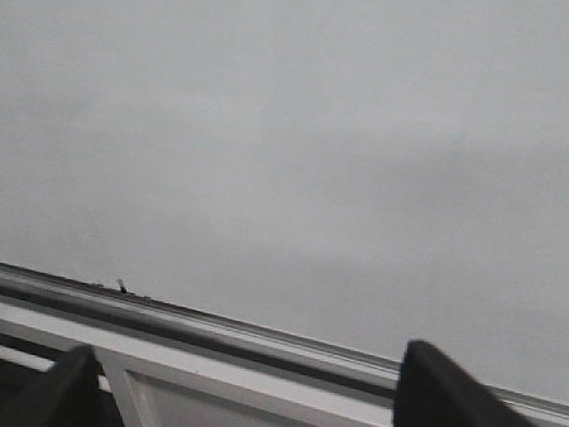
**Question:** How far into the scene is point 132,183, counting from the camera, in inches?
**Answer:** 12.1 inches from the camera.

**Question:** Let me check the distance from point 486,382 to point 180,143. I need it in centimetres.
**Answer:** Close to 18.5 centimetres.

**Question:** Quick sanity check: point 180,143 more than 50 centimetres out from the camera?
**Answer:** Nope

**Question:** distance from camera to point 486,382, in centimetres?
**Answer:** About 30.4 centimetres from the camera.

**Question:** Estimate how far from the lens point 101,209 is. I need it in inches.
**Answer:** The depth is 12.9 inches.

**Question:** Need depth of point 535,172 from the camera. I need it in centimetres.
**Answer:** It's about 22.8 centimetres away.

